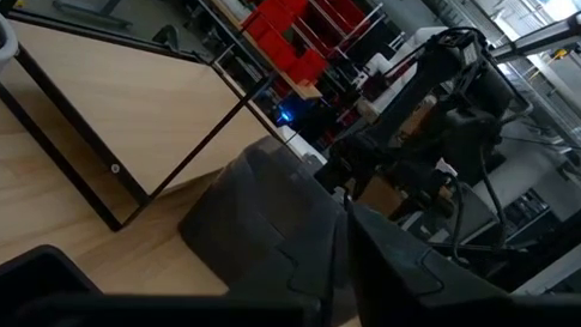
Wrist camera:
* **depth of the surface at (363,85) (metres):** 2.605
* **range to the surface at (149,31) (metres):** 3.543
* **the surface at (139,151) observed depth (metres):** 0.363
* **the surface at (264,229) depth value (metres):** 0.377
